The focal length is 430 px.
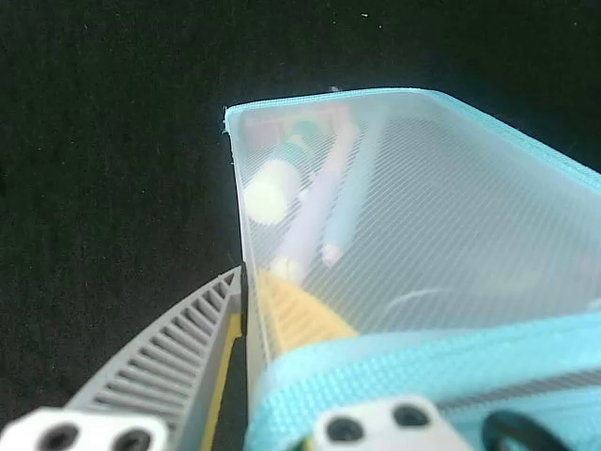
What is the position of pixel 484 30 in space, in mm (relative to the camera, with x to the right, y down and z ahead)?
(109, -106, 242)

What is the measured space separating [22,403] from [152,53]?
0.740 ft

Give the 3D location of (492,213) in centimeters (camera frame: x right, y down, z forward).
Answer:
(9.5, -0.3, 20.2)

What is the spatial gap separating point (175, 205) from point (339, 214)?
99mm

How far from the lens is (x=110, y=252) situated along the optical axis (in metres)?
0.252

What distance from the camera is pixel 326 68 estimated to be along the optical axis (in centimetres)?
24.1

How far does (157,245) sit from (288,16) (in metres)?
0.150

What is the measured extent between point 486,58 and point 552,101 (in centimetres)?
4.7

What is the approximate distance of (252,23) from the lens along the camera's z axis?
0.773ft

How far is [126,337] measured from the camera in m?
0.260

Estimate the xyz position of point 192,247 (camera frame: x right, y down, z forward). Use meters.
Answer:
(-0.059, 0.017, 0.254)

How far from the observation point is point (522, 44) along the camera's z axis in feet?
0.799

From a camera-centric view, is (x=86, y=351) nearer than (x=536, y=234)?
No

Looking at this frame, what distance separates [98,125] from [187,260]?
0.299ft

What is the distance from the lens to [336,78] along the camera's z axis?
0.242 m

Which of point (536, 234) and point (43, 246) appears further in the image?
point (43, 246)

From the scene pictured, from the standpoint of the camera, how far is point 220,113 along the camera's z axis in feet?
0.798

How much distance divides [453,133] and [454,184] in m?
0.035

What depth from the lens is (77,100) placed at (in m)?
0.237

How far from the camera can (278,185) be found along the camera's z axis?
0.741 feet
